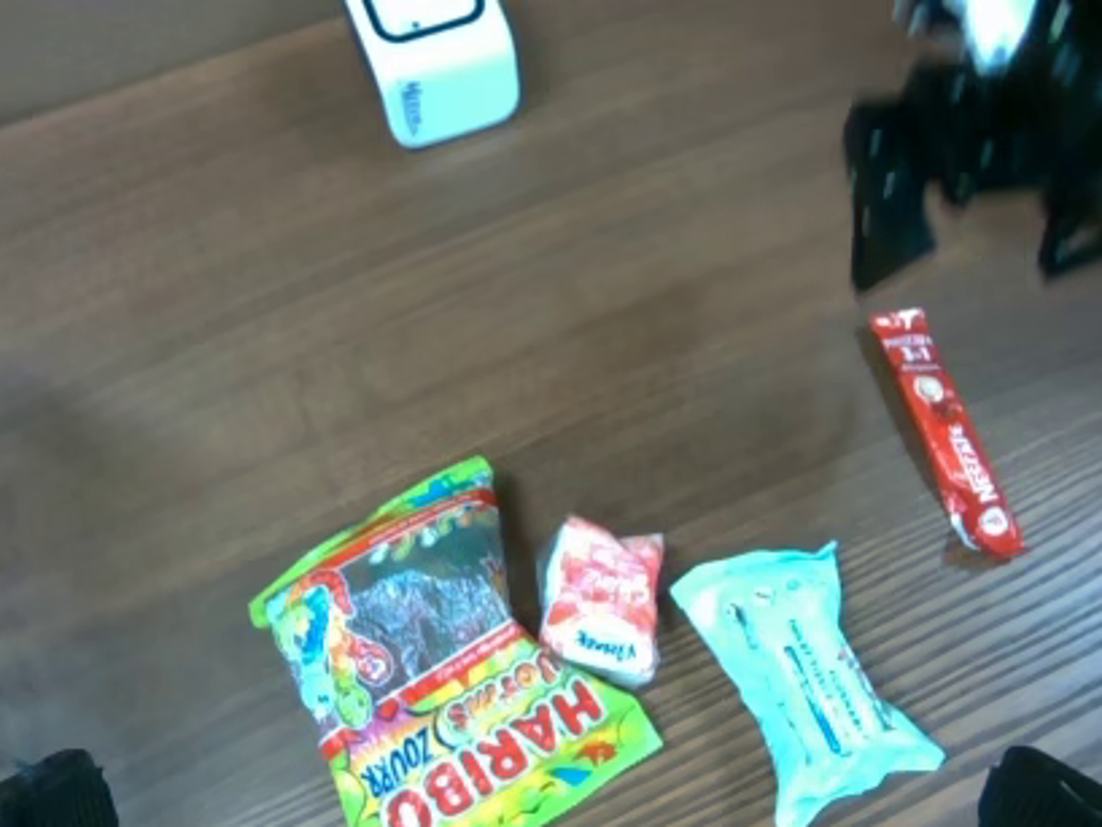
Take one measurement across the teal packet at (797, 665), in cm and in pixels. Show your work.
Physical size ≈ 11.6 cm
Endpoints: (743, 557), (861, 793)
Size in the image = √((861 − 743)² + (793 − 557)²) = 264 px
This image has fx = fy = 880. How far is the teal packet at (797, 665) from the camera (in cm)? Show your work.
Distance = focal length × physical size / size in the image = 880 × 11.6 / 264 = 38.7 cm
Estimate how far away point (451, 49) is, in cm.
53.0
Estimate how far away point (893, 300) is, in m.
0.513
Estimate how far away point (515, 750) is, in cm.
38.3
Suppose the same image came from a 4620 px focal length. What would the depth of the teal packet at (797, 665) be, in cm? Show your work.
Distance = focal length × physical size / size in the image = 4620 × 11.6 / 264 = 203.0 cm
